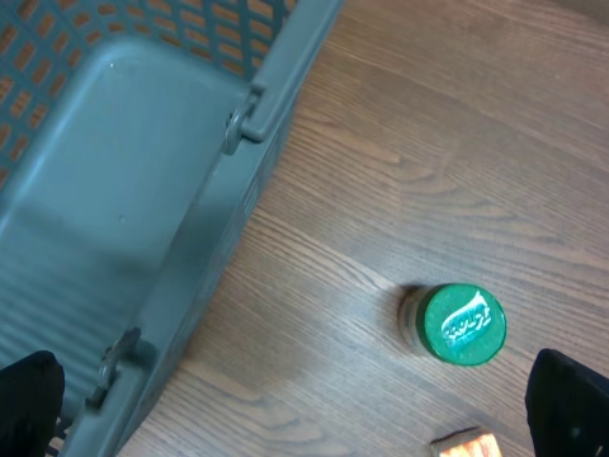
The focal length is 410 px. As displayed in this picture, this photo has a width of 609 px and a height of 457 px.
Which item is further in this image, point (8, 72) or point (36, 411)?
point (8, 72)

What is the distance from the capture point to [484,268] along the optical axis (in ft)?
1.40

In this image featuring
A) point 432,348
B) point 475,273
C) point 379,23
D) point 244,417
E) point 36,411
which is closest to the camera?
point 36,411

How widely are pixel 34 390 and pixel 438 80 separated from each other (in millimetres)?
476

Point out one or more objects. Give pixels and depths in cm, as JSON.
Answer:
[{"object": "green-lidded jar", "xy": [458, 323], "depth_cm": 33.2}, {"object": "basket", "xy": [65, 191], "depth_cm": 41.6}]

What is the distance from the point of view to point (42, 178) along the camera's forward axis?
418 mm

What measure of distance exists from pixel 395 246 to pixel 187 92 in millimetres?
276

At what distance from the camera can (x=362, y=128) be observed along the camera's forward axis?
451 mm

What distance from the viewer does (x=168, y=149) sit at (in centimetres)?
42.9

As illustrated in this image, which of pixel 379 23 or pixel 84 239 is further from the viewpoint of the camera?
pixel 379 23

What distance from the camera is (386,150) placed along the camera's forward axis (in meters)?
0.45

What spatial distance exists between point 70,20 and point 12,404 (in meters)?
0.43

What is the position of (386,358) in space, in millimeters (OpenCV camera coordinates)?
(80, 127, 408)

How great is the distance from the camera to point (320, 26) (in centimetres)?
15.7

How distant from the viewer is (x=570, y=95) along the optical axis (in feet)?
1.53

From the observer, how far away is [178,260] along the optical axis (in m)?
0.15

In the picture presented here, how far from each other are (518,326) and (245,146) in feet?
1.22

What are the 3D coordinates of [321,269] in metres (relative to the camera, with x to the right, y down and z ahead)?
(0.017, 0.042, 0.421)
